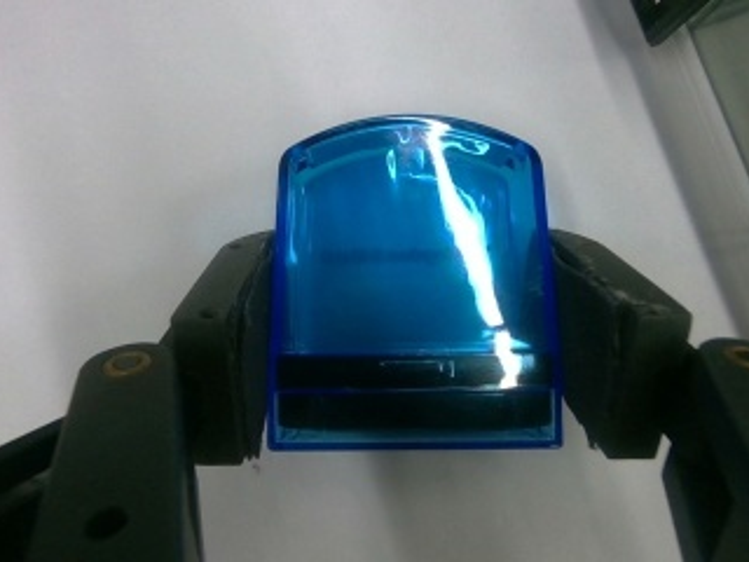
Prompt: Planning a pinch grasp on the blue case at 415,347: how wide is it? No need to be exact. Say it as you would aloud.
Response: Five centimetres.

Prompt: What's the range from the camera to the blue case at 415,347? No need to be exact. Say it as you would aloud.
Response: Eight centimetres.

